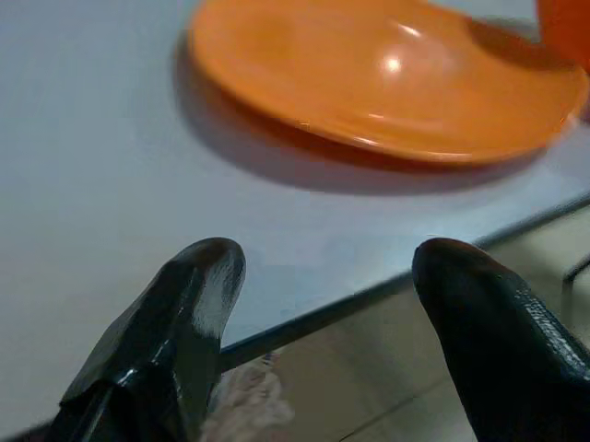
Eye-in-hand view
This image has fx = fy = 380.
[request] How far does the surface at (222, 199) sit from the surface at (414, 179), in inches? Answer in a sentence.
[reply] The actual distance between the surface at (414, 179) and the surface at (222, 199) is close to 3.1 inches.
[request] Of the surface at (193, 177) and the surface at (213, 268), which has the smaller depth? Answer in a sentence.
[reply] Measured from the camera, the closer of the surface at (193, 177) and the surface at (213, 268) is the surface at (213, 268).
[request] camera to the surface at (282, 264) distance pls
In inches, please. Answer in a sentence.
[reply] The picture puts the surface at (282, 264) at a depth of 4.7 inches.
[request] I want the depth gap: how far behind the surface at (222, 199) is the surface at (414, 179), in inches? Answer in a sentence.
[reply] The depth gap between the surface at (222, 199) and the farther surface at (414, 179) is 0.9 inches.
[request] What is the distance between the camera and the surface at (369, 348), in inches? Answer in a sentence.
[reply] The camera is separated from the surface at (369, 348) by 34.6 inches.
[request] What's the as-the-crow-flies distance from the surface at (213, 268) to the surface at (402, 139), in inches? Answer in a sentence.
[reply] The segment joining the surface at (213, 268) and the surface at (402, 139) has a length of 4.6 inches.
[request] More than 10 inches between the camera and the surface at (402, 139)? Write 1 for yes and 0 for no.
[reply] 0
